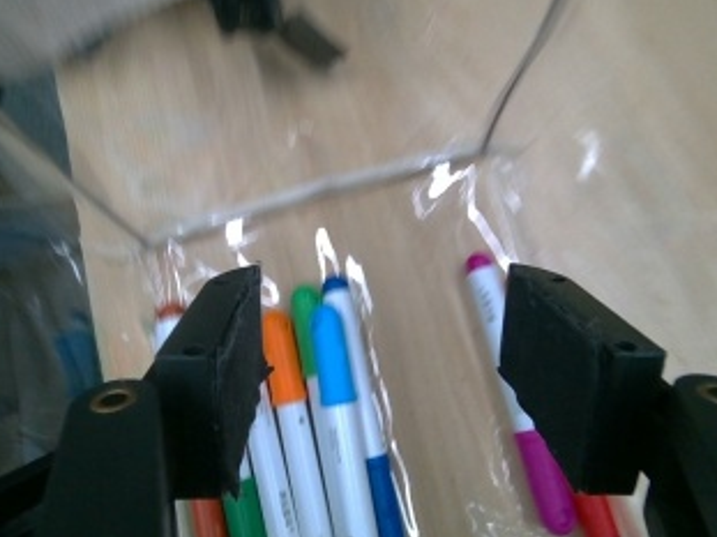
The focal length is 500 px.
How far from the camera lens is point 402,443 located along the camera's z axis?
0.813ft

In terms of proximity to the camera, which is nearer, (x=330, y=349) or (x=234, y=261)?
(x=330, y=349)

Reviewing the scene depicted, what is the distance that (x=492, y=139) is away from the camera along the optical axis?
0.292m

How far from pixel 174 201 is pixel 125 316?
0.069 m

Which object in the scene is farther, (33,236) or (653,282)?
(33,236)

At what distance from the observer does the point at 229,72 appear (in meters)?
0.304

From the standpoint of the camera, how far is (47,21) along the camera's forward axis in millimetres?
125

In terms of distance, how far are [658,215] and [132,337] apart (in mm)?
292

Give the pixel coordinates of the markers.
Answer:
(337, 395)

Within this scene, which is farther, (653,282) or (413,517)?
(653,282)

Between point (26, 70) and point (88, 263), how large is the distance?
0.163 m

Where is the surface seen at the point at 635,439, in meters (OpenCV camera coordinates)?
(0.040, 0.024, 0.073)

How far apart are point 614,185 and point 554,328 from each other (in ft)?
0.777

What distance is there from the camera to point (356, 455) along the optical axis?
22.7cm

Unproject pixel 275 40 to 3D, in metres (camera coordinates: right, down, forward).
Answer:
(-0.052, -0.143, 0.310)

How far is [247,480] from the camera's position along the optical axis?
9.05 inches

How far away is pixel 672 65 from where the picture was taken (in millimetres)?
305

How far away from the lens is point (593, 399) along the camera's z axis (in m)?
0.072
